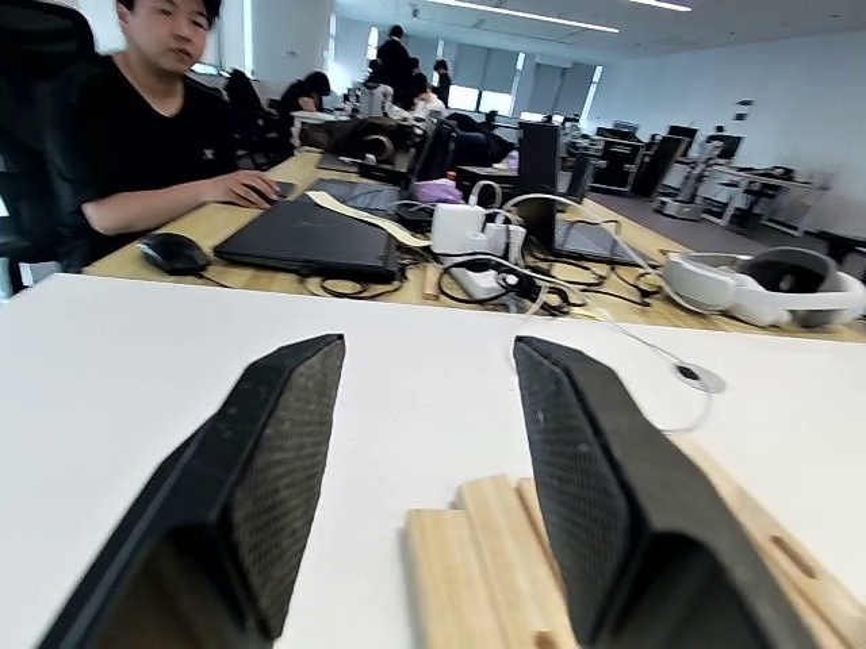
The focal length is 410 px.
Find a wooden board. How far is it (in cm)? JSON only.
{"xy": [452, 595], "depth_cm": 21.0}
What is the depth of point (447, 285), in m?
0.663
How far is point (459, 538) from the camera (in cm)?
24.0
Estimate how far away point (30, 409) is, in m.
0.310
